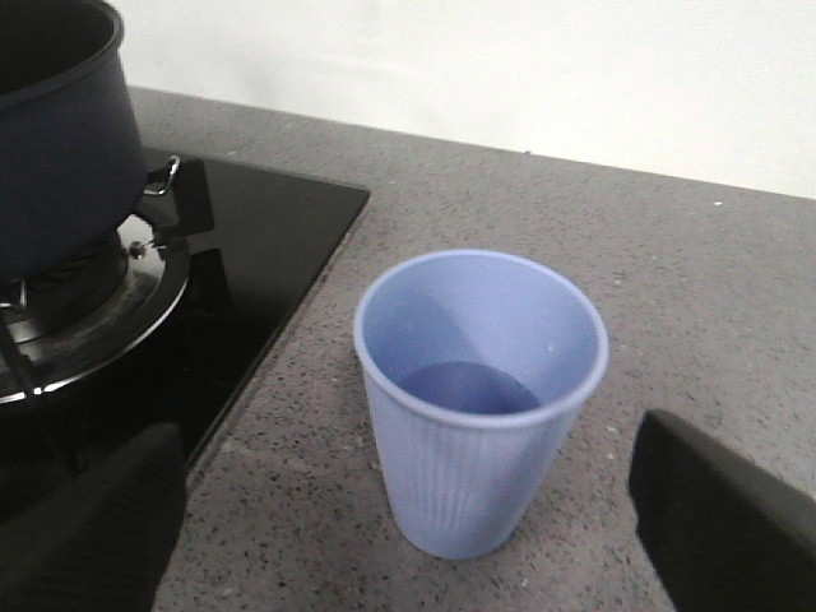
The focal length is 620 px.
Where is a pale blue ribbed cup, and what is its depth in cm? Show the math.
Location: (482, 349)
Edges: (461, 251), (519, 519)
Span in pixels = √((519 - 461)² + (519 - 251)²) = 274 px
Real span ≈ 10.3 cm
Depth = focal length × real span / span in pixels = 620 × 10.3 / 274 = 23.3 cm
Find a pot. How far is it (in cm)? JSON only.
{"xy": [72, 162], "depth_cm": 26.9}
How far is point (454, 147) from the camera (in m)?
0.513
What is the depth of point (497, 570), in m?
0.253
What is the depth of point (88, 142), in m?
0.274
